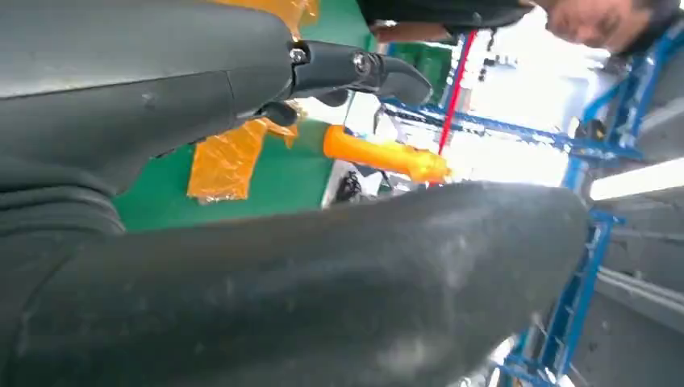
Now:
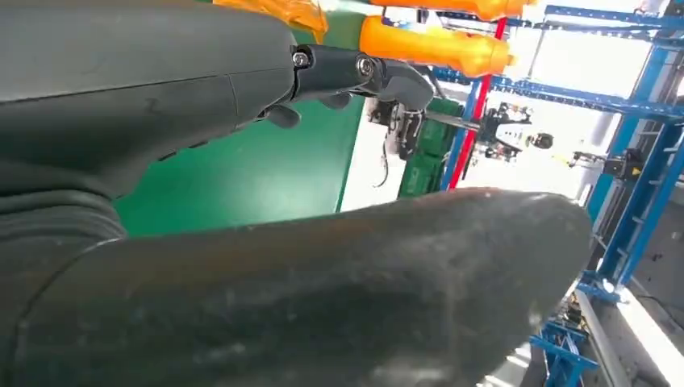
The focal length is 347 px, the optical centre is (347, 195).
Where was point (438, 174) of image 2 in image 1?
hidden
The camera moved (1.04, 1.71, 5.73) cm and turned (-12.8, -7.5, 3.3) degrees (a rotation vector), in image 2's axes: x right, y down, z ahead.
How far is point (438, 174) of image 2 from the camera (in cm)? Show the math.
Match in image 1: hidden, so can't triangulate
Estimated depth ≈ 232.6 cm
